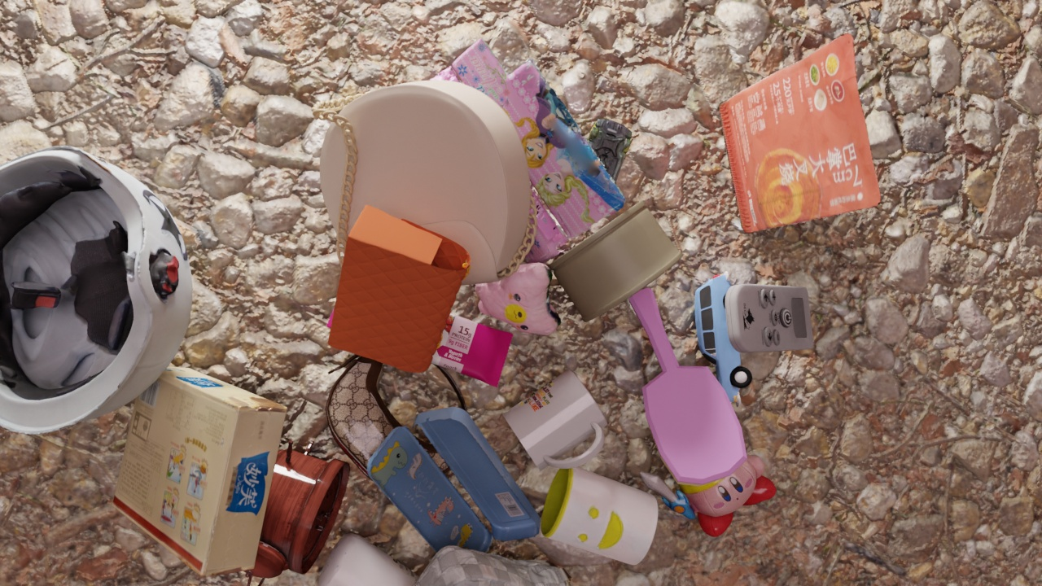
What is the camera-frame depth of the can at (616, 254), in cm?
80.6
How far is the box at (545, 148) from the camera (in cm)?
78.9
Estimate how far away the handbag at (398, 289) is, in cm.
73.3
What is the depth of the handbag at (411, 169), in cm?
75.5
